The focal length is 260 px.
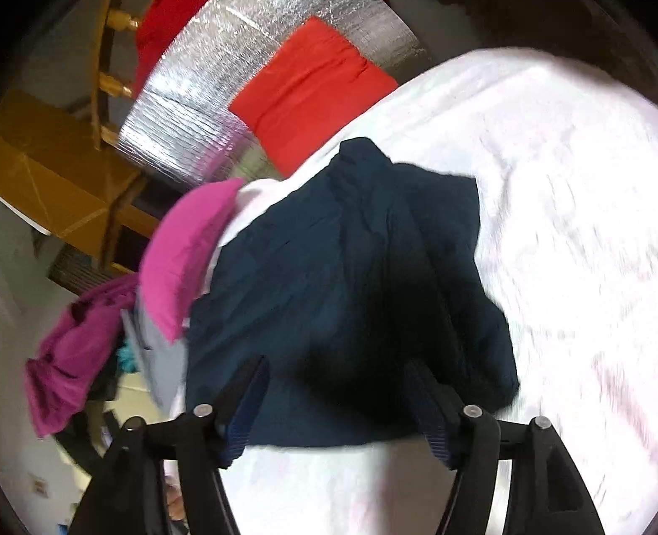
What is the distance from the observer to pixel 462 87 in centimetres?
25.0

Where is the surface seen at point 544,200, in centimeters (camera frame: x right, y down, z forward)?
(15.3, -5.3, 13.3)

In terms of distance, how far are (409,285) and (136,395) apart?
2.822 ft

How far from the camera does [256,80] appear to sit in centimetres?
58.2

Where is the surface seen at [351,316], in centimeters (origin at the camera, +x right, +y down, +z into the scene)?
(1.6, 3.5, 18.2)

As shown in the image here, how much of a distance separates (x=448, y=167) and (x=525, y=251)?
121 millimetres

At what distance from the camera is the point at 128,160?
71.6 centimetres

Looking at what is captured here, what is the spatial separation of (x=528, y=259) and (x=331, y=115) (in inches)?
21.34

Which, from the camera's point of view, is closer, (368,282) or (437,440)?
(437,440)

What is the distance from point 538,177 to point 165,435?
26.1cm

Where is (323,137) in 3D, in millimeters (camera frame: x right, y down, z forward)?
(-13, -302, 543)

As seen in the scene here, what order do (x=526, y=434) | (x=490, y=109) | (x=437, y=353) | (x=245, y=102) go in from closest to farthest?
1. (x=526, y=434)
2. (x=437, y=353)
3. (x=490, y=109)
4. (x=245, y=102)

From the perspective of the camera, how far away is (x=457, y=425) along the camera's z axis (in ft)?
0.200

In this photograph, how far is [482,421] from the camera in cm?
5.9

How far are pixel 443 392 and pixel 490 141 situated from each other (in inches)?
9.17

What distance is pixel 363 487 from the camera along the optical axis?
0.133 m

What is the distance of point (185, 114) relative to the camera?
2.162 ft

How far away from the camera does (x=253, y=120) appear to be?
63.9 centimetres

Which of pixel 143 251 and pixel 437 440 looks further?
pixel 143 251

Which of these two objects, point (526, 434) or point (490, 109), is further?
point (490, 109)

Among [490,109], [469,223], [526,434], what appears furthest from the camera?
[490,109]

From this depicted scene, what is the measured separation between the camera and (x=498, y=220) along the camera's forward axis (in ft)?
0.549

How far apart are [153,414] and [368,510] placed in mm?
762
